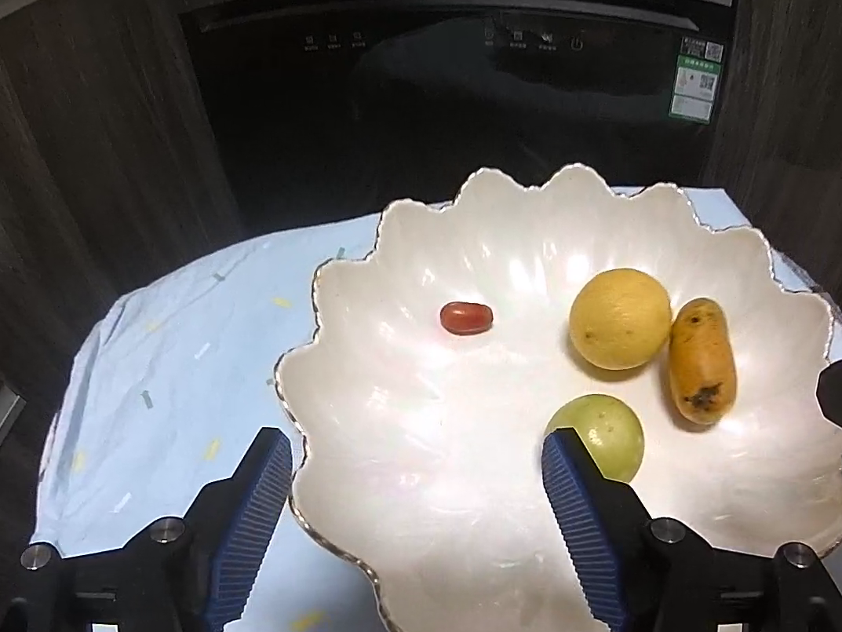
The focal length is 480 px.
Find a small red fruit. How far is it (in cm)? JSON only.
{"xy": [467, 318], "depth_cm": 27.5}
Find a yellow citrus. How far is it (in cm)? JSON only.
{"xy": [617, 318], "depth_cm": 22.0}
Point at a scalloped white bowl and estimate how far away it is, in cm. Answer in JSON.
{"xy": [343, 531], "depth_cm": 16.3}
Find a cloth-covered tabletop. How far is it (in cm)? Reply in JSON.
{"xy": [162, 360], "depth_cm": 29.2}
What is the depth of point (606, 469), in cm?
18.7
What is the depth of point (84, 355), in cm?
29.4
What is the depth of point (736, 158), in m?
0.40
